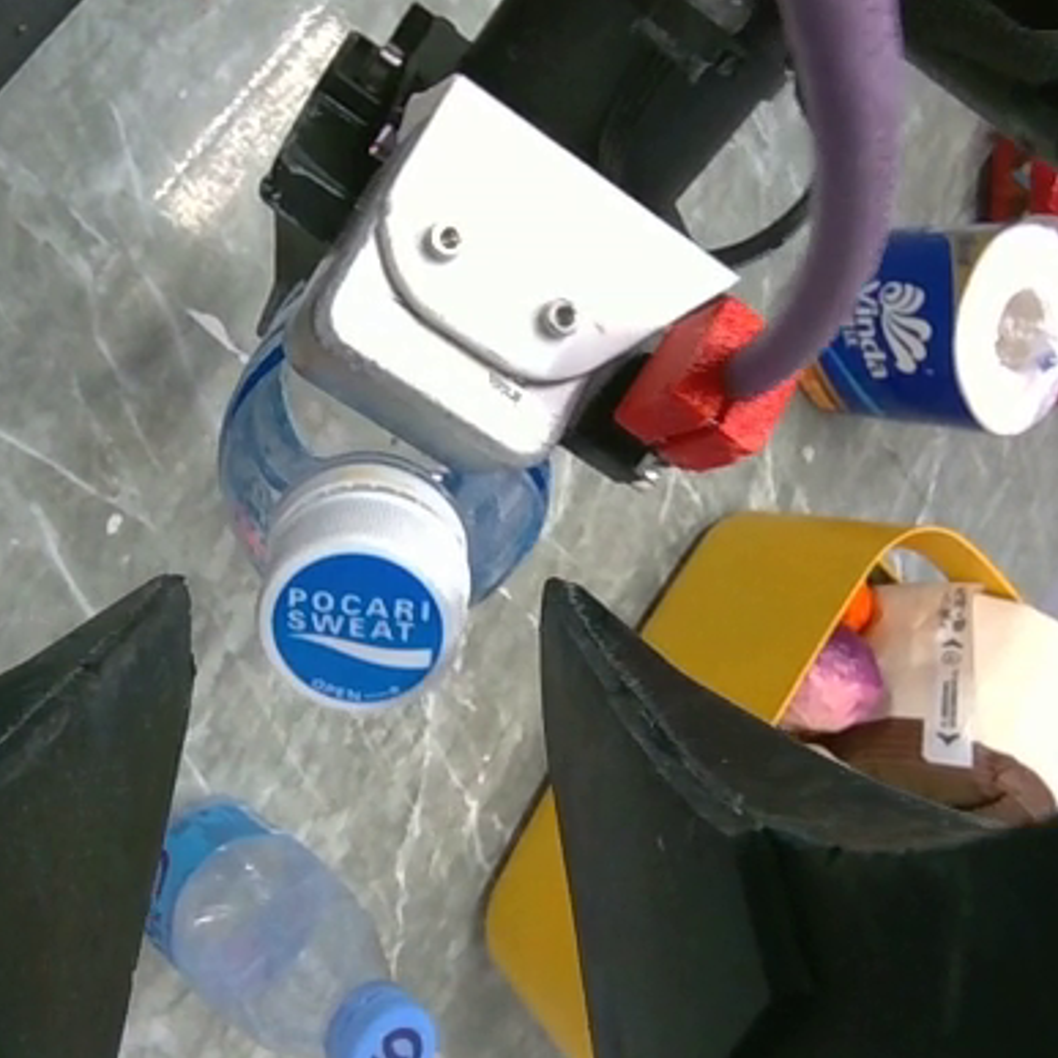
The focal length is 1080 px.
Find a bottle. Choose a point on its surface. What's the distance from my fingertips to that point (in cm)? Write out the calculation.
Where the fingertips would meet: pixel (361, 606), depth ≈ 14.9 cm
Bottle: pixel (255, 922), depth ≈ 37.9 cm
Forward = object depth − fingertip depth = 37.9 − 14.9 = 23.0 cm
Right of the fingertips ≈ -4.6 cm
Down from the fingertips ≈ 14.1 cm
Total distance = √(forward² + right² + down²) = √(23.0² + (-4.6)² + 14.1²) = 27.4 cm
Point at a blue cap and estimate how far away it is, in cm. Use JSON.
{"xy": [384, 1037], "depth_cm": 32.9}
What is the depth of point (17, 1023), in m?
0.08
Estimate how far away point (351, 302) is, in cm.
14.9
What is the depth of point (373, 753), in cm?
50.4
